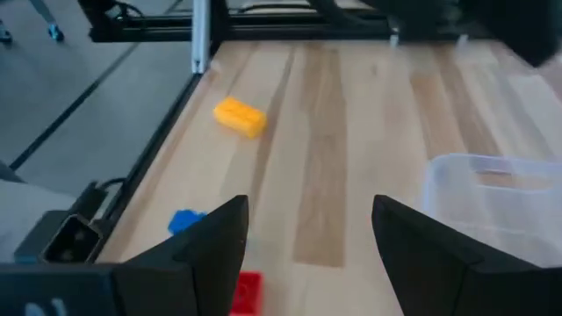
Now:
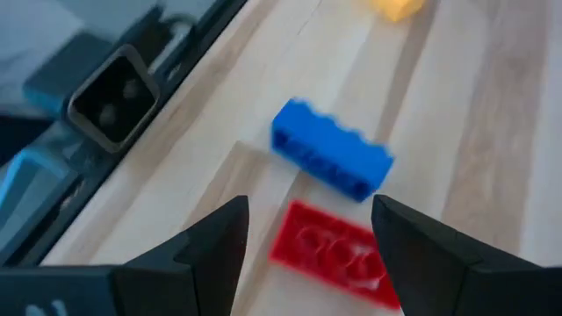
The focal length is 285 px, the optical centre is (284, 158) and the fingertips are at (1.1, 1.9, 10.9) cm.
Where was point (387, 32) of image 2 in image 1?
[247, 144]
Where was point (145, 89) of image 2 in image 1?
[90, 232]
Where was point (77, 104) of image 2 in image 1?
[46, 253]
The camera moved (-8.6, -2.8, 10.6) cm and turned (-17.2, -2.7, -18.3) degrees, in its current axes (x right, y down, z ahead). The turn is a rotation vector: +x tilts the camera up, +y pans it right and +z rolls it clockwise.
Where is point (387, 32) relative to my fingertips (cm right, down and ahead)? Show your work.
Match in image 1: (247, 144)
Lens distortion: small
Without the rotation = (247, 144) rotated by (17.2, 2.7, 18.3) degrees = (279, 46)
Disparity in x = 279 − 387 = -108 px
Pixels from centre = 279 − 284 = -5 px
Depth = (focal length × move right − pixels from centre × move ahead) / disparity = (285 × (-8.6) − (-5) × 10.6) / (-108) = (-2451 − (-53)) / (-108) = -2398 / (-108) = 22.2 cm
Right of the camera = (x − centre x) × depth / focal length = (387 − 284) × 22.2 / 285 = 8.0 cm
Down from the camera = (y − centre y) × depth / focal length = (32 − 158) × 22.2 / 285 = -9.8 cm
From the fingertips = (right, down, depth) − fingertips = (8.0, -9.8, 22.2) − (1.1, 1.9, 10.9) = (6.9, -11.7, 11.3) cm
Between the fingers? no
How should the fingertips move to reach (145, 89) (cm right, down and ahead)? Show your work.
Match in image 1: (90, 232)
Lens distortion: small, but the point shifts too little to triangulate reliably
Depth by eye ≈ 15.9 cm
Right of the camera = (x − centre x) × depth / focal length = (145 − 284) × 15.9 / 285 = -7.8 cm
Down from the camera = (y − centre y) × depth / focal length = (89 − 158) × 15.9 / 285 = -3.8 cm
From the fingertips = (right, down, depth) − fingertips = (-7.8, -3.8, 15.9) − (1.1, 1.9, 10.9) = (-8.9, -5.7, 5.0) cm
Between the fingers? no
